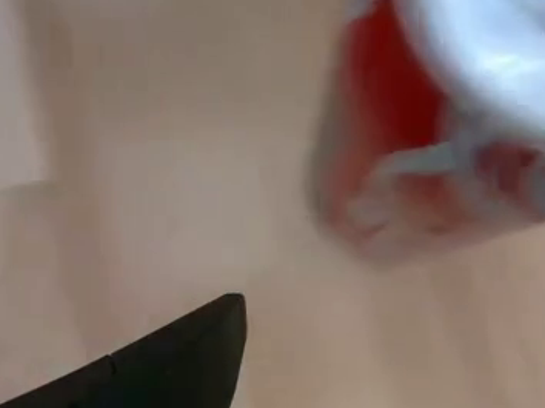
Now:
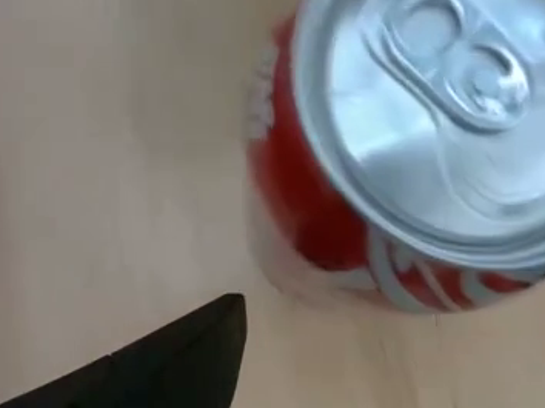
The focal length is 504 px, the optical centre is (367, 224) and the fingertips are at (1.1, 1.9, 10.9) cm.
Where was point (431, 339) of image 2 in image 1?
[499, 286]
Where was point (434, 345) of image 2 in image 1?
[503, 292]
